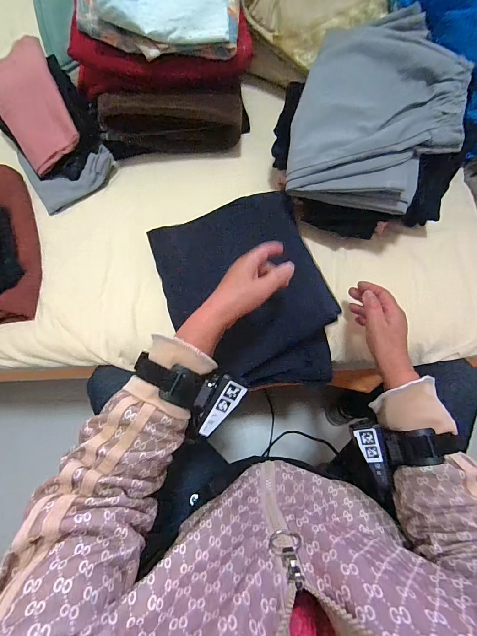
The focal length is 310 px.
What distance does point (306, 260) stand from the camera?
0.473 metres

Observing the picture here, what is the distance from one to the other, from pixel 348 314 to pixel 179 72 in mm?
459

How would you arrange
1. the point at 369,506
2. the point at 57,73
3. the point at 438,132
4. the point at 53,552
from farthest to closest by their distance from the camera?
the point at 57,73 → the point at 438,132 → the point at 369,506 → the point at 53,552

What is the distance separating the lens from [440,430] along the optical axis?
32.8 cm

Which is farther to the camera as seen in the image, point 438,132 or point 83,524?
point 438,132

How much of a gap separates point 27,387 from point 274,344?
944mm

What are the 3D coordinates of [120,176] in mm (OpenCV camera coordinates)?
(-223, -266, 583)

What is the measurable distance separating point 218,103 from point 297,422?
2.508 ft

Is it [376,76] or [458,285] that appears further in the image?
[458,285]

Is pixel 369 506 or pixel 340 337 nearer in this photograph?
pixel 369 506

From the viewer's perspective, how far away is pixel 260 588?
0.601 feet

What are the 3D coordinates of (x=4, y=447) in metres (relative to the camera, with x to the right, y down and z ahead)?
(-0.750, 0.415, 0.992)

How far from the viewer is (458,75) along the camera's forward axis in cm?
41.6

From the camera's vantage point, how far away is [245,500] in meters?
0.287

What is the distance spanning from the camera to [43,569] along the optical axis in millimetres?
197

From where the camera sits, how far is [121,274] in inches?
20.32

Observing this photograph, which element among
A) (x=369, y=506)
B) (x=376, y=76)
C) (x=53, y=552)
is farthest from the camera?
(x=376, y=76)

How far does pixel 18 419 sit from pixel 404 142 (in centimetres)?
127.4

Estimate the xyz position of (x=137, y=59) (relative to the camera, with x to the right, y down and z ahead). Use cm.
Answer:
(-15.0, -38.5, 46.2)

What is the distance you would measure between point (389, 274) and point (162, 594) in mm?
504

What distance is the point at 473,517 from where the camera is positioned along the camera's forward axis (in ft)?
0.940

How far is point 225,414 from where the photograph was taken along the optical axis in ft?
1.043

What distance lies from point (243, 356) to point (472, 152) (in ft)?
1.730
